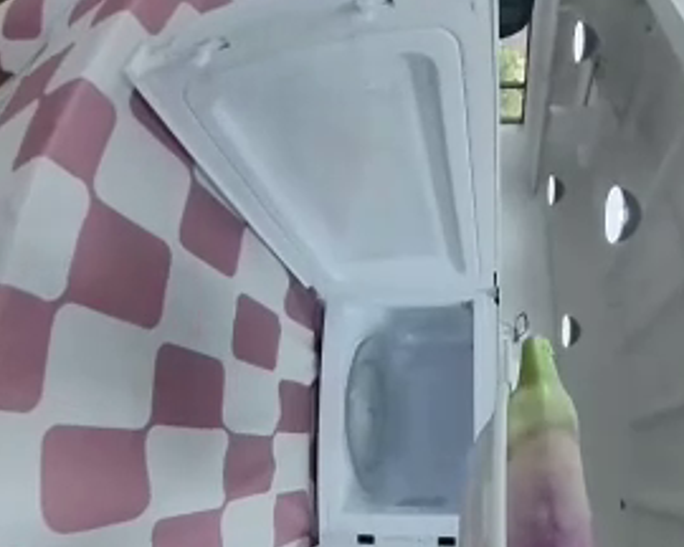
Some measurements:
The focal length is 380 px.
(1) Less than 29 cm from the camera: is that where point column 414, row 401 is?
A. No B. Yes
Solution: A. No
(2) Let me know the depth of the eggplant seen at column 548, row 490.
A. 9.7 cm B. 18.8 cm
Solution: A. 9.7 cm
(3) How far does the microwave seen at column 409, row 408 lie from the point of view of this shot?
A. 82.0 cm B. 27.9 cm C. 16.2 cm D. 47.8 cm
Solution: D. 47.8 cm
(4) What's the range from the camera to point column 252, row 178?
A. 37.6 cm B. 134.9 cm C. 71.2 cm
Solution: A. 37.6 cm
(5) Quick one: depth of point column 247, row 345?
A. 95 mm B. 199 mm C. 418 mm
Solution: C. 418 mm
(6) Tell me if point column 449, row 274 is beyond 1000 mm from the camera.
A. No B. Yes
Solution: A. No
